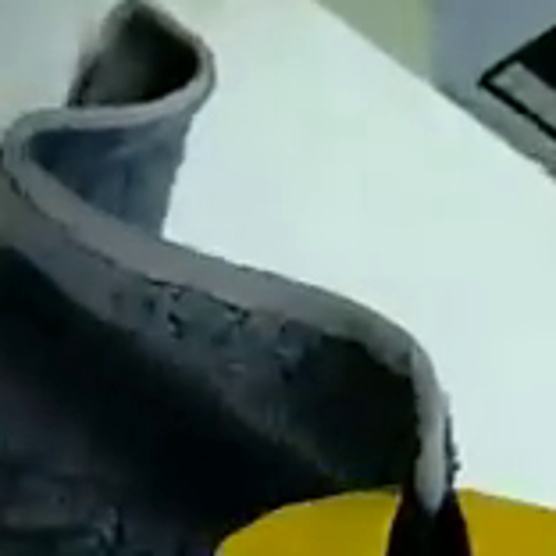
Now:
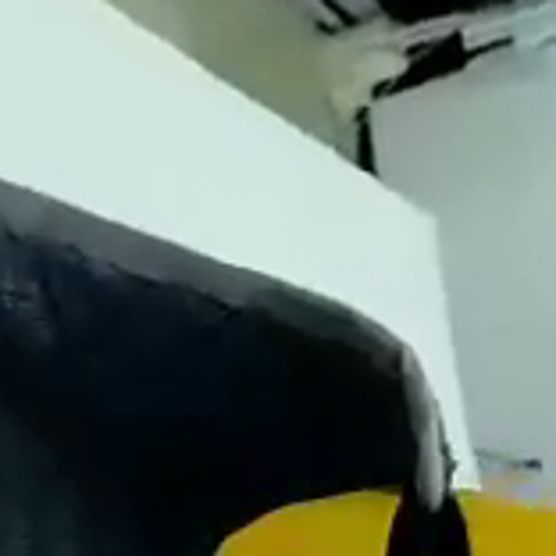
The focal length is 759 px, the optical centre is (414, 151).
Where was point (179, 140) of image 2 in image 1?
out of view
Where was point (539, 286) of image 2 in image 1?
out of view
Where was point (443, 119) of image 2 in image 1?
out of view
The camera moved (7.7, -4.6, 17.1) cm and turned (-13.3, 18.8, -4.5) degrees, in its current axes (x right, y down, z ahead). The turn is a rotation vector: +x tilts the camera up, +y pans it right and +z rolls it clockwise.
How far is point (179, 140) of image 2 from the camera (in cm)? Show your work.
In image 1: out of view, so can't triangulate
Depth ~ 44.6 cm
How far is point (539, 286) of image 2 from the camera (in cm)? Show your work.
In image 1: out of view, so can't triangulate
Depth ~ 241.6 cm
